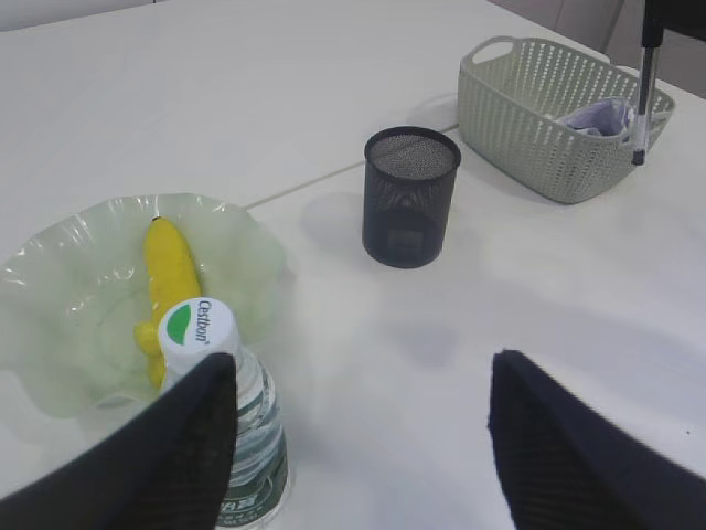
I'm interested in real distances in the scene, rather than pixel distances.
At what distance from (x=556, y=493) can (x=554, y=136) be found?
1.623ft

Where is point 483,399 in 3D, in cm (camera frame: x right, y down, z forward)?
(9.6, 11.4, 40.7)

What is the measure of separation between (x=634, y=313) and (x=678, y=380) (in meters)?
0.07

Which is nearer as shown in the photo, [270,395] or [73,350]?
[270,395]

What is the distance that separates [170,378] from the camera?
0.24 m

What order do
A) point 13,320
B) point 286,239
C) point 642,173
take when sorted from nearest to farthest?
point 13,320, point 286,239, point 642,173

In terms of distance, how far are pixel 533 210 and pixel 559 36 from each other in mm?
461

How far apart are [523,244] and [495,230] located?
31 millimetres

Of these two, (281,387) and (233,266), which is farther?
(233,266)

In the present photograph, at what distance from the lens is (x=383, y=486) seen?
0.36 metres

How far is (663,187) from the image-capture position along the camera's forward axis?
1.994 feet

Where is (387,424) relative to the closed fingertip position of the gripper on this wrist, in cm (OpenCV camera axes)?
(2.1, 9.6, 27.0)

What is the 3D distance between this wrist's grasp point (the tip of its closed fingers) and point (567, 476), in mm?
49

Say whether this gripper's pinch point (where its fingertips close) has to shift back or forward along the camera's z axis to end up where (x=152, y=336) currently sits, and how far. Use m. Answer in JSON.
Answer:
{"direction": "forward", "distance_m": 0.198}

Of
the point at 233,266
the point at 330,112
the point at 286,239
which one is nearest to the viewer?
the point at 233,266

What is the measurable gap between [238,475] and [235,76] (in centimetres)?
61.2

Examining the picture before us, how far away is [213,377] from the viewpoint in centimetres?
10.3

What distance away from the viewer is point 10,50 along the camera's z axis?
0.80 m

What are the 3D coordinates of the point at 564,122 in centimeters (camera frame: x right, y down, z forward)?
(23.1, -13.7, 60.2)

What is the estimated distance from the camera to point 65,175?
1.933ft

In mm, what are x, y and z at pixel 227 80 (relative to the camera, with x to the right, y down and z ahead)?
(-176, -230, 754)

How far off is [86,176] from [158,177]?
0.246 ft

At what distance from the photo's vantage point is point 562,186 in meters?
0.56

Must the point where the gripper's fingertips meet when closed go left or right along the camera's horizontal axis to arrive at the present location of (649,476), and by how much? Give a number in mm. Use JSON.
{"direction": "right", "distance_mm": 37}

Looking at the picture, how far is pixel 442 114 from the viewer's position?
0.71 metres

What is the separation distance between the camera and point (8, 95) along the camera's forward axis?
70.3 centimetres

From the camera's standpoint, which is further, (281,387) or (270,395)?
(281,387)
